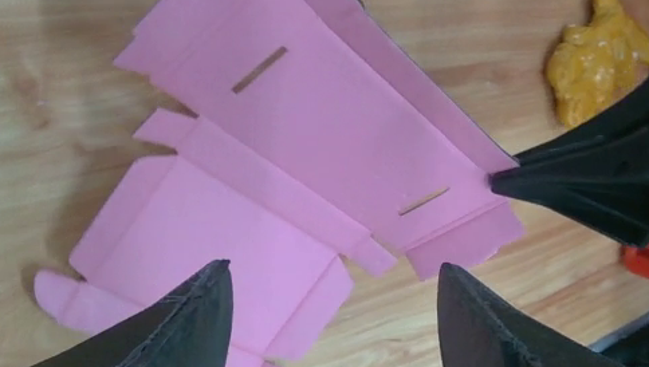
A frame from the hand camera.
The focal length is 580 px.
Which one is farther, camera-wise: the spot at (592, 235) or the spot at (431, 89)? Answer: the spot at (592, 235)
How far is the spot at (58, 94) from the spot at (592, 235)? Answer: 45.0 cm
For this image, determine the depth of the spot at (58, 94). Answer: 28.2 cm
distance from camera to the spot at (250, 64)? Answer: 26.8 cm
